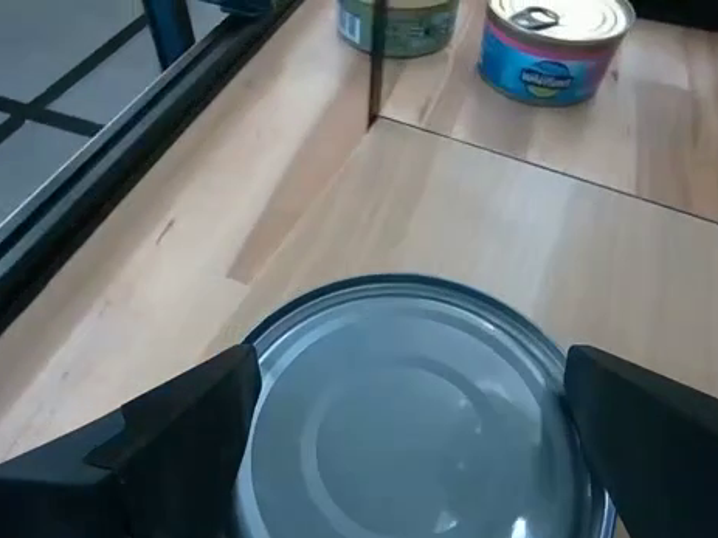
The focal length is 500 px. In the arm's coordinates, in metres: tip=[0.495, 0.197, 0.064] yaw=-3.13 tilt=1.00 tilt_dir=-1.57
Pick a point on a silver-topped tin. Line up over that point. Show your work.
Silver-topped tin: at (407, 427)
Going straight down, the gripper lands at: (417, 384)
Offset right in the picture ≈ -0.002 m
Offset up in the picture ≈ -0.010 m
Picture right, in the arm's axes = (cos(yaw), sin(yaw)) = (cos(-3.13), sin(-3.13)) = (-1.000, -0.012)
Picture up, in the arm's axes = (-sin(yaw), cos(yaw)) = (0.012, -1.000)
Move = offset right * picture right + offset up * picture up = -0.002 * (-1.000, -0.012) + (-0.010) * (0.012, -1.000) = (0.002, 0.010) m
Goal = tip + move = (0.495, 0.197) + (0.002, 0.010) = (0.497, 0.207) m
Length of the move = sqrt(0.002^2 + 0.010^2) = 0.010 m
Lined up to begin with (within 0.02 m)? 0.010 < 0.02, so yes
